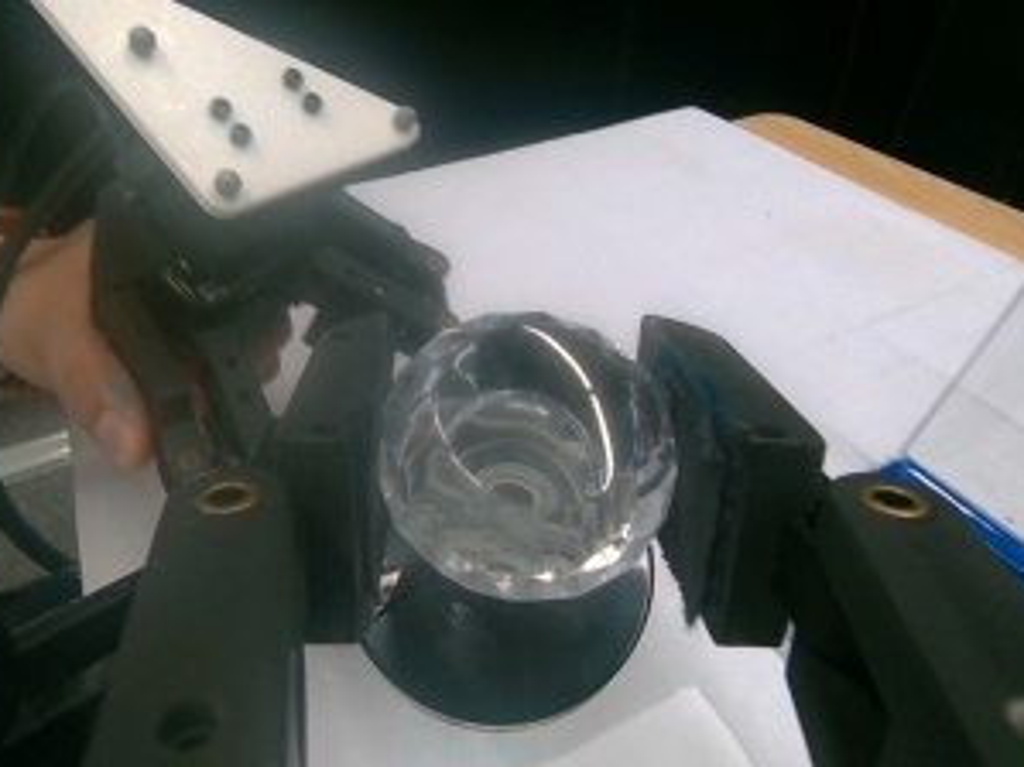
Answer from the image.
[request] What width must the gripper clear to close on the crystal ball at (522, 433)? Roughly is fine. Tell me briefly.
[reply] The real-world width of the crystal ball at (522, 433) is close to 3 centimeters.
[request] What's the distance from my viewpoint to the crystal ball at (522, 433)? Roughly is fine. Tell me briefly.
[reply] In camera coordinates, the crystal ball at (522, 433) has a depth of 9 centimeters.
